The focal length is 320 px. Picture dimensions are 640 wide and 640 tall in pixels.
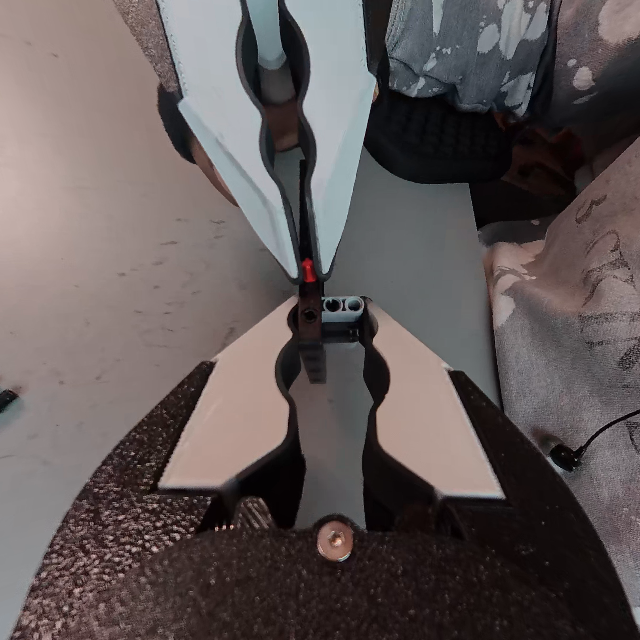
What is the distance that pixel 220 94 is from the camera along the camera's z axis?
0.335 ft

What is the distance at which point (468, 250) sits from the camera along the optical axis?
0.263m

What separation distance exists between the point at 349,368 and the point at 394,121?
208mm

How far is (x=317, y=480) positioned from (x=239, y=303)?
100 mm

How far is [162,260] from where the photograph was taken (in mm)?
172

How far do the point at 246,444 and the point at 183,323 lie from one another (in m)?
0.108

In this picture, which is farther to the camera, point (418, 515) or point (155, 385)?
point (155, 385)

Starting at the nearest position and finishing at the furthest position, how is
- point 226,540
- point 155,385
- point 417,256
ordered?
point 226,540
point 155,385
point 417,256

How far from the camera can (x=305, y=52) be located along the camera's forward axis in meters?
0.103

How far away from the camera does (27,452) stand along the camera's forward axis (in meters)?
0.123

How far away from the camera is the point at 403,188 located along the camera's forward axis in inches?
10.39

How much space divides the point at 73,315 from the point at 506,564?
6.93 inches

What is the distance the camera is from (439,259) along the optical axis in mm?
247

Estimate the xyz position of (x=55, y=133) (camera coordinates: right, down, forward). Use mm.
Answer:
(-139, -98, 179)

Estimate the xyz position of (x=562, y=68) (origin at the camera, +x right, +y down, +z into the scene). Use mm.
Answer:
(197, -202, 260)

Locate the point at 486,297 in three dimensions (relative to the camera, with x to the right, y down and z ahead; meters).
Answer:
(0.133, -0.017, 0.249)

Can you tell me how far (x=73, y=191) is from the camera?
170mm

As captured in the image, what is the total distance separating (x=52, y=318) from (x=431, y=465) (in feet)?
0.537

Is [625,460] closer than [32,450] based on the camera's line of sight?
No

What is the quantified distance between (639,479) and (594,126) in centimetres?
31.4

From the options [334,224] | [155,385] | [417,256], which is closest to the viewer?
[334,224]

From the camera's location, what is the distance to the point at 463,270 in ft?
0.827

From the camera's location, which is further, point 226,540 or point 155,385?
point 155,385
